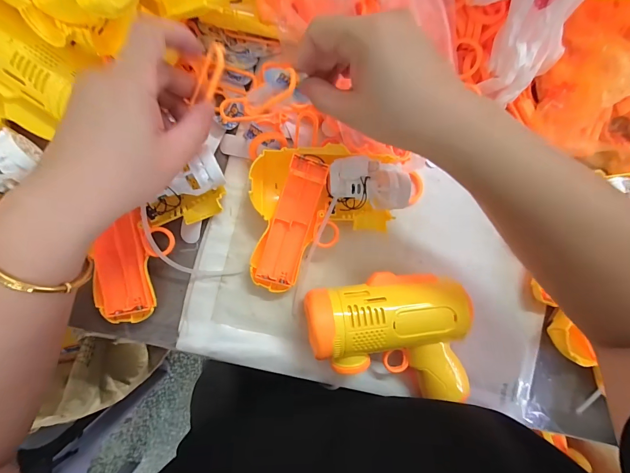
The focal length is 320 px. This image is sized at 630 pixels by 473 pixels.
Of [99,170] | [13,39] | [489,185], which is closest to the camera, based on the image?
[99,170]

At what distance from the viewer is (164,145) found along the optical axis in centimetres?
18.6

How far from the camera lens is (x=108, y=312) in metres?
0.25

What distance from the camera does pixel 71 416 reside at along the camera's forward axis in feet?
1.30

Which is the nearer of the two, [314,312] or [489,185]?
[489,185]

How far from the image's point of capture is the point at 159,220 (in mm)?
258

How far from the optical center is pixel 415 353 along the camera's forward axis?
10.74 inches

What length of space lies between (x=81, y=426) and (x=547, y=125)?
2.744 feet

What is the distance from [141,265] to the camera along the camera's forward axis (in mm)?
255

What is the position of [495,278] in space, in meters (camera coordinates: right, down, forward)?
(0.183, 0.043, 0.321)

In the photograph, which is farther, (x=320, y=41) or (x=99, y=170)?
(x=320, y=41)

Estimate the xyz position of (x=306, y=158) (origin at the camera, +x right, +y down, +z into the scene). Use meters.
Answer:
(-0.007, -0.065, 0.263)

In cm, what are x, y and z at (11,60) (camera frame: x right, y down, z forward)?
(-22.4, -13.0, 23.4)

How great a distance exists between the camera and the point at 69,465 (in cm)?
54.5

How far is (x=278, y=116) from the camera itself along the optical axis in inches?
11.12

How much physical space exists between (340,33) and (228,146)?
147 millimetres

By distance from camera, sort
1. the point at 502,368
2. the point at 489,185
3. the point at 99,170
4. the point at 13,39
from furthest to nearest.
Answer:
the point at 502,368, the point at 13,39, the point at 489,185, the point at 99,170

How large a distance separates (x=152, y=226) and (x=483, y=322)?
32.2 centimetres

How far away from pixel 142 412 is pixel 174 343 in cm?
85.5

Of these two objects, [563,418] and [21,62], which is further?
[563,418]

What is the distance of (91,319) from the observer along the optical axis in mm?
268

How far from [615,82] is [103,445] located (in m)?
1.30

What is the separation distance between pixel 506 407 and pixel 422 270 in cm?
16.1
